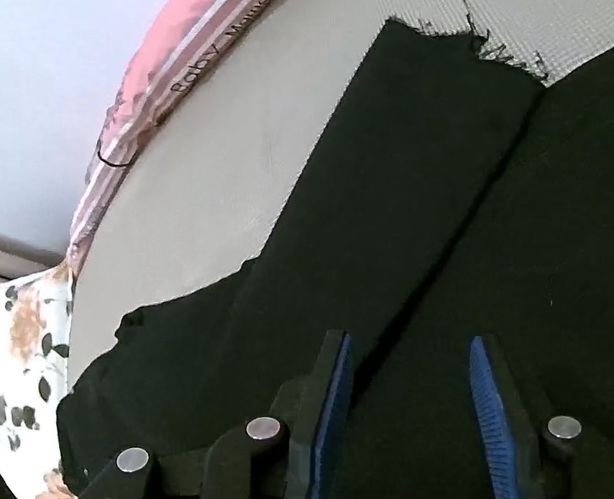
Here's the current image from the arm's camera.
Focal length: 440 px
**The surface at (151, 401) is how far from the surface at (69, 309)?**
651 mm

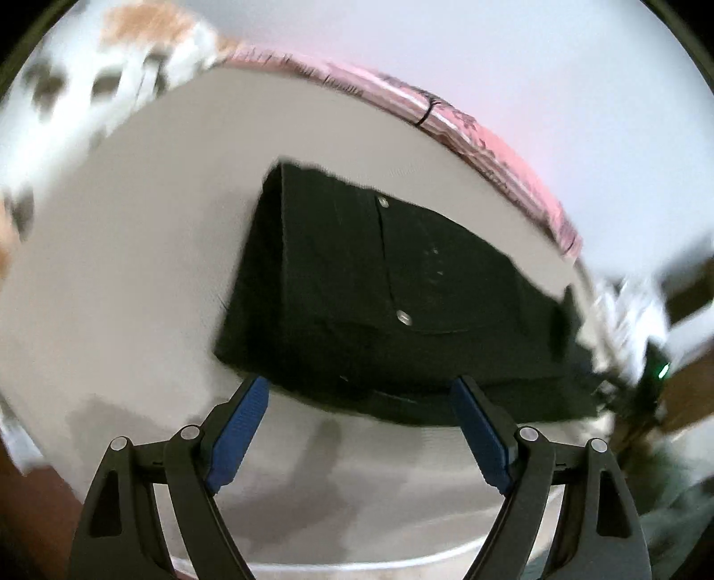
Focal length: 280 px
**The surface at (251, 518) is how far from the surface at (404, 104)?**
593 mm

